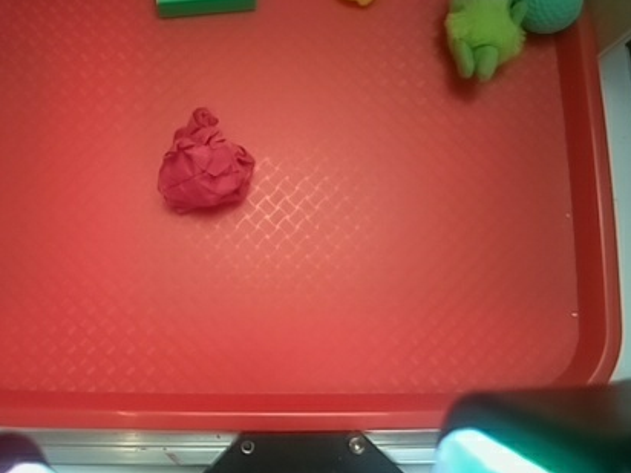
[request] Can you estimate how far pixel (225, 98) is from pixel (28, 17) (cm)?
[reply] approximately 13.9 cm
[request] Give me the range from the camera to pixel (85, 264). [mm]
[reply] approximately 286 mm
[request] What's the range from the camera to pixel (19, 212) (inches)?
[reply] approximately 11.3 in
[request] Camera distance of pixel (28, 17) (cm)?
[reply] approximately 30.9 cm
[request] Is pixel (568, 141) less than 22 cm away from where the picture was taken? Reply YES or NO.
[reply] NO
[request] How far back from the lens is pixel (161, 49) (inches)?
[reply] approximately 12.4 in
